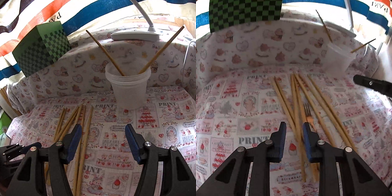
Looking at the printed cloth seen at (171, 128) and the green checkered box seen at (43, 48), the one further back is the green checkered box.
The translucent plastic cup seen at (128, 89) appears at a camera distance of 6.6in.
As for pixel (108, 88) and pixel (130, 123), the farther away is pixel (108, 88).
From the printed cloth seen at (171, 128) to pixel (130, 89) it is 5.0in.
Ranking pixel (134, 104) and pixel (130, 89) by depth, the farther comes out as pixel (134, 104).
